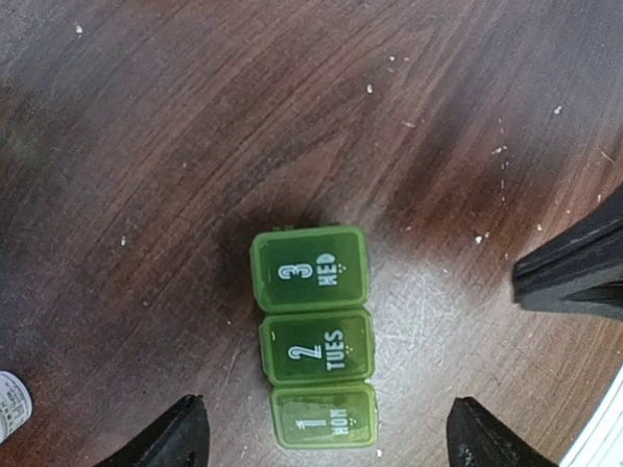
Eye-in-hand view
- point (173, 84) depth (from camera): 141mm
- point (420, 365) z-depth: 158mm
- camera range to point (484, 271): 162mm
- depth at point (453, 191): 159mm
- Distance (point (484, 271), point (420, 365)): 57mm
- range to point (317, 171): 150mm
- point (453, 191) → point (317, 171) length: 67mm
